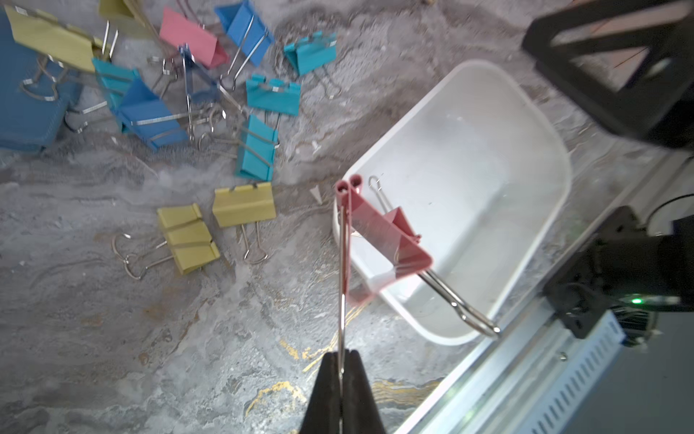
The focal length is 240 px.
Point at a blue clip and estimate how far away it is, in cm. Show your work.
Location: (273, 95)
Opposite edges: (246, 89), (299, 100)
Apparent size = √((299 − 246)² + (100 − 89)²) = 54 px
True size ≈ 5.0 cm
Depth = focal length × true size ÷ apparent size = 240 × 5.0 ÷ 54 = 22.2 cm
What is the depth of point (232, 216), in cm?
21.2
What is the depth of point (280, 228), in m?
0.23
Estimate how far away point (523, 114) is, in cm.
25.8
